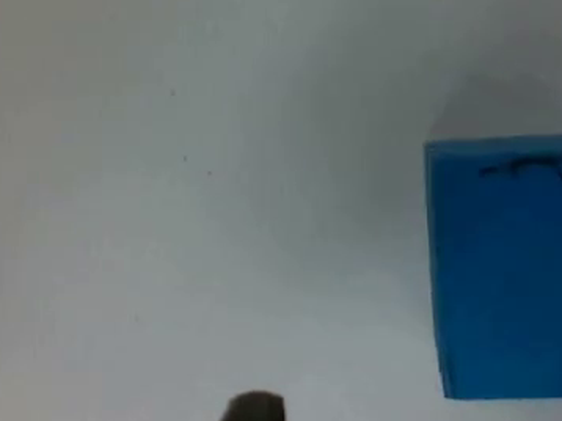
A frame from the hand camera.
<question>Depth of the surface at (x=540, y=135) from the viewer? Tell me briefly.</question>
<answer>The distance from the camera to the surface at (x=540, y=135) is 229 mm.</answer>
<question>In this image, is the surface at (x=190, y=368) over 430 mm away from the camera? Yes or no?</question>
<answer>no</answer>
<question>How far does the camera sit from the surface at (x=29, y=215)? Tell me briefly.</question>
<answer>The camera sees the surface at (x=29, y=215) at a depth of 246 mm.</answer>
